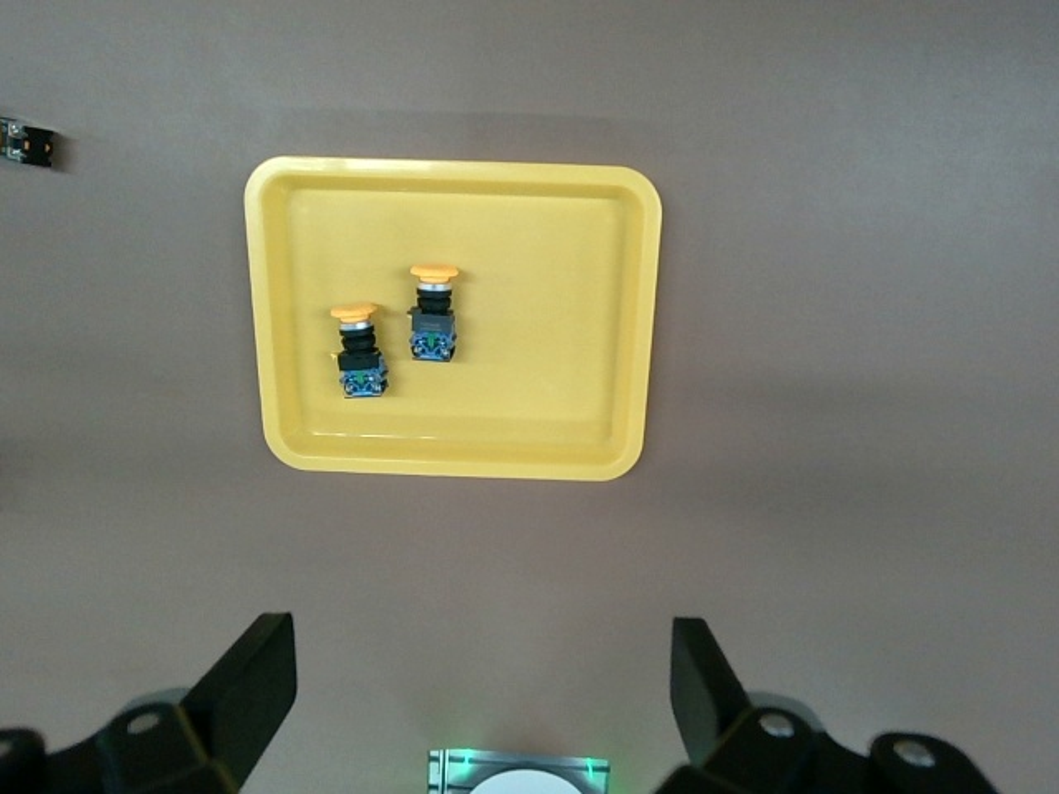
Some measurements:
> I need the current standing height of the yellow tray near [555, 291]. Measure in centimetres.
approximately 2.4 centimeters
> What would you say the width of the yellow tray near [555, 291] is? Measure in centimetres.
approximately 33.7 centimeters
